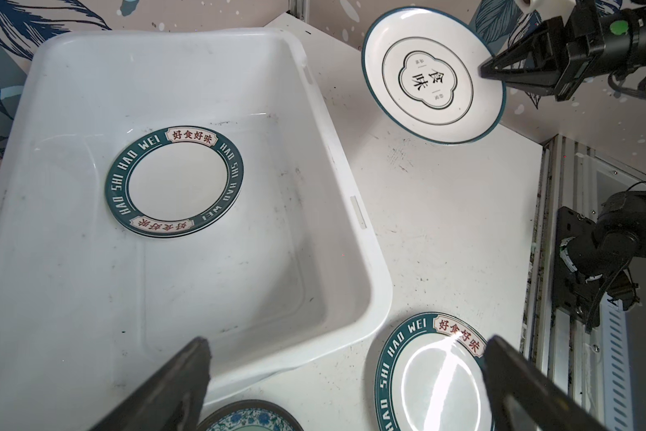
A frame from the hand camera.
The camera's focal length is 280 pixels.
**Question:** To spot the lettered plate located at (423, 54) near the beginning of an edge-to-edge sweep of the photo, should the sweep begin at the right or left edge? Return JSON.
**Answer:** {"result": "right"}

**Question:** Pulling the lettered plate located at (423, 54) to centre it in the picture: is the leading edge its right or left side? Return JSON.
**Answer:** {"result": "left"}

